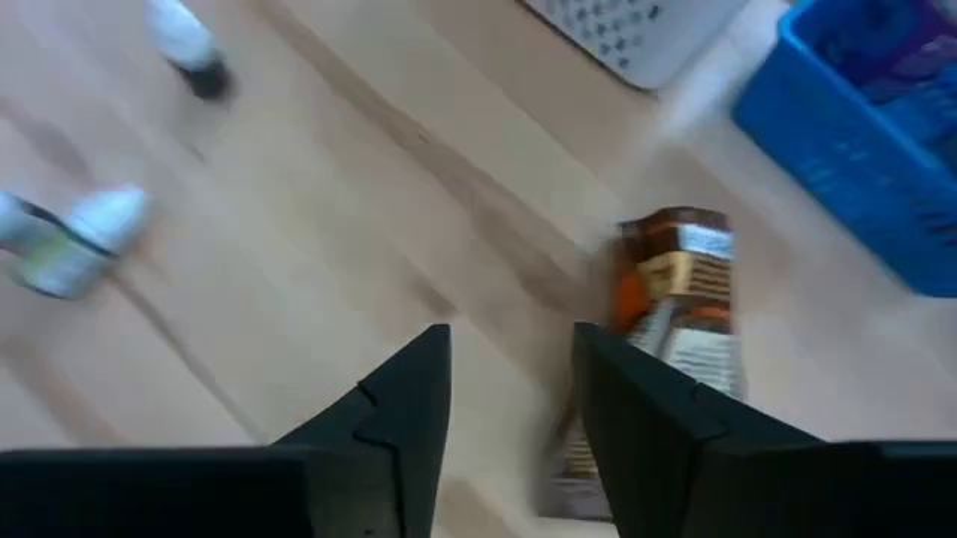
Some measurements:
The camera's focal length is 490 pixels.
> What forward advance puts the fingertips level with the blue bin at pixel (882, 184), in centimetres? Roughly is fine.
10cm
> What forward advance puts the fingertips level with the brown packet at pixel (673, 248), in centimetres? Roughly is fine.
7cm
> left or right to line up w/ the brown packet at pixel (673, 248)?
right
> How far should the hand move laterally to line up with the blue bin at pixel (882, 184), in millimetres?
right: 158mm
